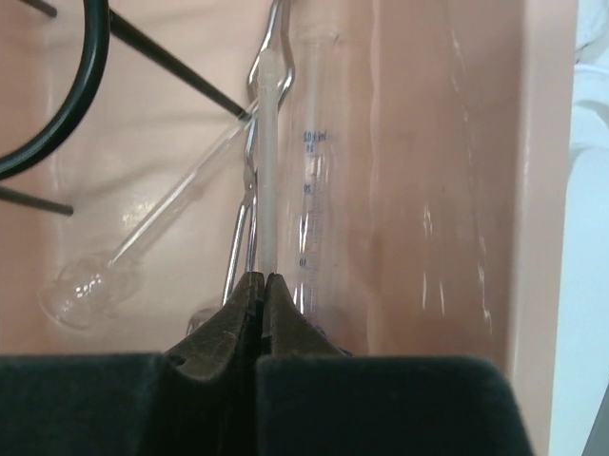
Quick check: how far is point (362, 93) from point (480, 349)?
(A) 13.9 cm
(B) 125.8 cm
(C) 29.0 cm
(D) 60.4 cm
A
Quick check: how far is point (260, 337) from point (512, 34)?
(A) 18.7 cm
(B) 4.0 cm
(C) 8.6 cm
C
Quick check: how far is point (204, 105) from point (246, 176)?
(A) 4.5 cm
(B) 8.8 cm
A
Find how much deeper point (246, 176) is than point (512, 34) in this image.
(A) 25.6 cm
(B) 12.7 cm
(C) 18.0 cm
B
